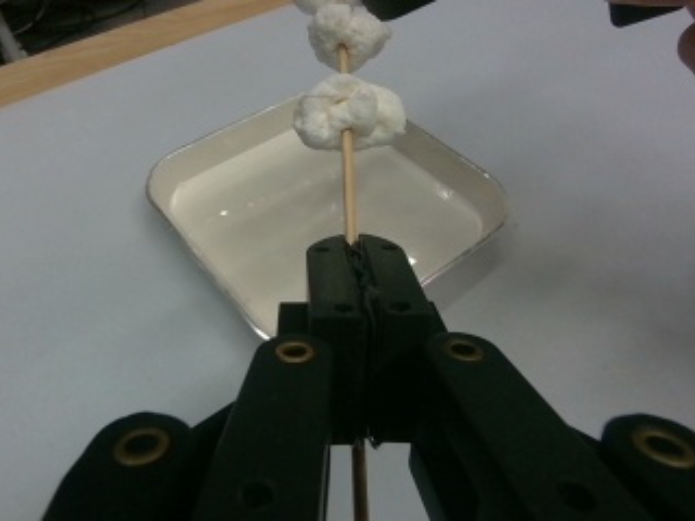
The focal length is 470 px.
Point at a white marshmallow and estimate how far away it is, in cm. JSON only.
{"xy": [346, 103], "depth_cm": 9.7}
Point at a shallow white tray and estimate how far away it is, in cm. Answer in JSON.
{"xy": [244, 189], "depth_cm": 27.1}
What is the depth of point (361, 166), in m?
0.281
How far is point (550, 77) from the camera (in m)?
0.341
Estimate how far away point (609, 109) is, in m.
0.316
